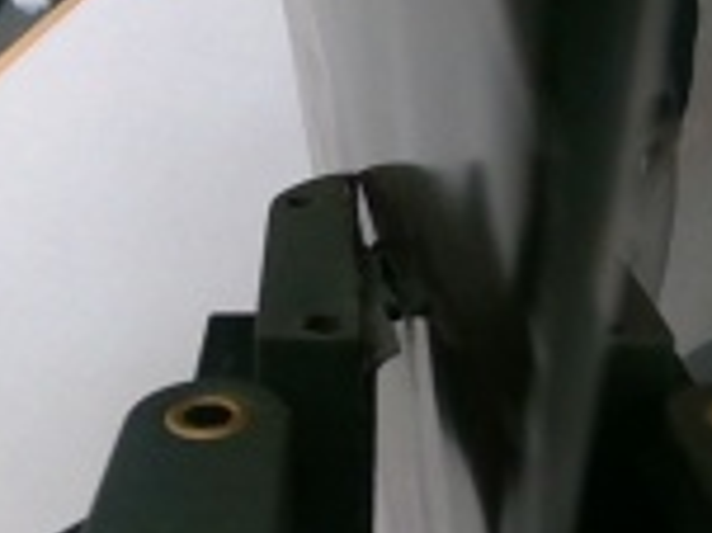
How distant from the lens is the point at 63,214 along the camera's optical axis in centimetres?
43.1

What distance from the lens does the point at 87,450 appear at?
349 mm

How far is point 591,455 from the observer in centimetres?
8.4

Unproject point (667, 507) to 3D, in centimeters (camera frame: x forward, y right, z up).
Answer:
(7.6, 2.3, -1.8)

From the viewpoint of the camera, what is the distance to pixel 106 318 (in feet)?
1.27

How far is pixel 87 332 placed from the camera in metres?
0.39

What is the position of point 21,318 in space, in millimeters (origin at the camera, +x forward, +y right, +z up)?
(394, -129, -20)

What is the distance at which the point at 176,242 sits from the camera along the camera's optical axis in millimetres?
410

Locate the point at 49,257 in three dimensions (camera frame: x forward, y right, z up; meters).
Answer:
(0.415, -0.124, 0.004)

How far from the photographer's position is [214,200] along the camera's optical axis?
42.2 centimetres

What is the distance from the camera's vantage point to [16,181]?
44.9 cm

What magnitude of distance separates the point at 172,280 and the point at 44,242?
6.4 cm

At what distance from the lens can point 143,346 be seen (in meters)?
0.38

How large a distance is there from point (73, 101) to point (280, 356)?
16.71 inches
